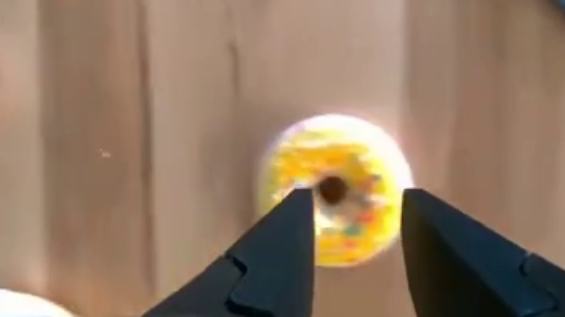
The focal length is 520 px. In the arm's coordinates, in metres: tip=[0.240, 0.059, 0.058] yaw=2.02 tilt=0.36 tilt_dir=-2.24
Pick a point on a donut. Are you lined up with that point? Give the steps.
Donut: pixel (336, 176)
Where the gripper would land: (380, 170)
Gap right in the picture ≈ -0.015 m
Gap up in the picture ≈ -0.003 m
Picture right, in the arm's axes = (cos(yaw), sin(yaw)) = (cos(2.02), sin(2.02)) = (-0.434, 0.901)
Picture up, in the arm's axes = (-sin(yaw), cos(yaw)) = (-0.901, -0.434)
Move = gap right × picture right + gap up × picture up = -0.015 × (-0.434, 0.901) + (-0.003) × (-0.901, -0.434) = (0.009, -0.012) m
New position = tip + move = (0.240, 0.059) + (0.009, -0.012) = (0.249, 0.047) m
Distance to move = √(0.009² + (-0.012)²) = 0.015 m
Lined up (within 0.02 m)? 0.015 < 0.02, so yes
